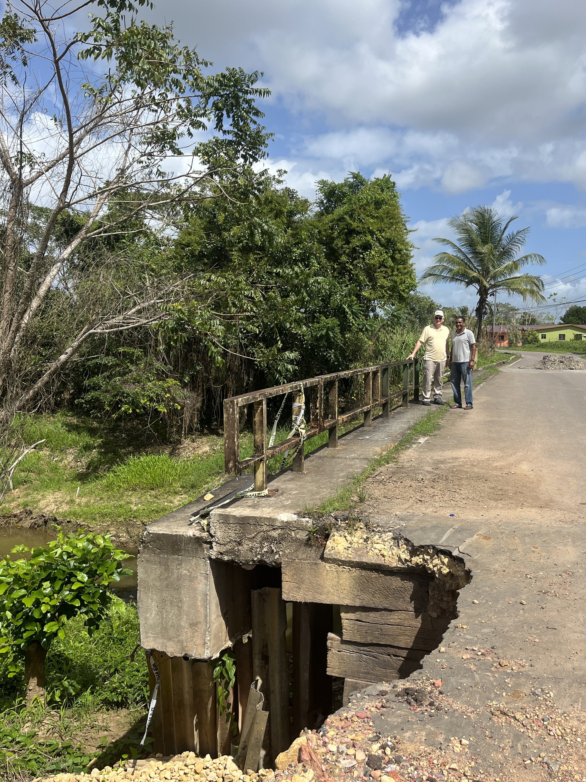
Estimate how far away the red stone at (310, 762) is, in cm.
264.6
